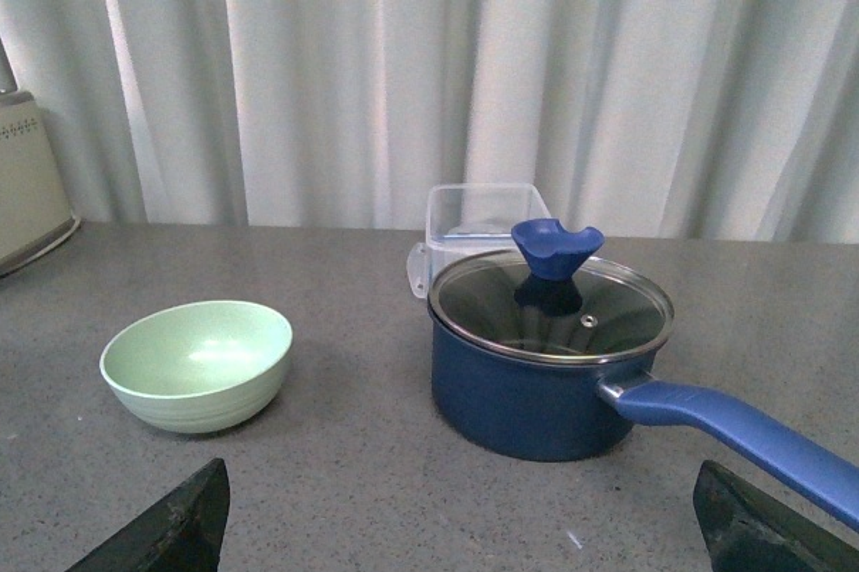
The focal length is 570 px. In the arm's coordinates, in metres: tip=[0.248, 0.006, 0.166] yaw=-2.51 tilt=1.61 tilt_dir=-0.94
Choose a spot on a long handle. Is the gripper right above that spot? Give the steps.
Long handle: at (825, 479)
Spot straight below the gripper: below the picture
Gap right in the picture ≈ 0.164 m
Gap up in the picture ≈ 0.103 m
Picture right, in the arm's axes = (cos(yaw), sin(yaw)) = (cos(-2.51), sin(-2.51)) = (-0.807, -0.590)
Picture up, in the arm's axes = (-sin(yaw), cos(yaw)) = (0.590, -0.807)
Move = gap right × picture right + gap up × picture up = 0.164 × (-0.807, -0.590) + 0.103 × (0.590, -0.807) = (-0.072, -0.180) m
New position = tip + move = (0.248, 0.006) + (-0.072, -0.180) = (0.176, -0.174) m
Length of the move = √((-0.072)² + (-0.180)²) = 0.194 m
Lined up (within 0.02 m)? 0.194 ≥ 0.02, so no
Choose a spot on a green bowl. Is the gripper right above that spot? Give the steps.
Green bowl: at (195, 368)
Spot straight below the gripper: below the picture
Gap right in the picture ≈ -0.187 m
Gap up in the picture ≈ 0.317 m
Picture right, in the arm's axes = (cos(yaw), sin(yaw)) = (cos(-2.51), sin(-2.51)) = (-0.807, -0.590)
Picture up, in the arm's axes = (-sin(yaw), cos(yaw)) = (0.590, -0.807)
Move = gap right × picture right + gap up × picture up = -0.187 × (-0.807, -0.590) + 0.317 × (0.590, -0.807) = (0.338, -0.145) m
New position = tip + move = (0.248, 0.006) + (0.338, -0.145) = (0.586, -0.139) m
Length of the move = √(0.338² + (-0.145)²) = 0.368 m
Lined up (within 0.02 m)? 0.368 ≥ 0.02, so no
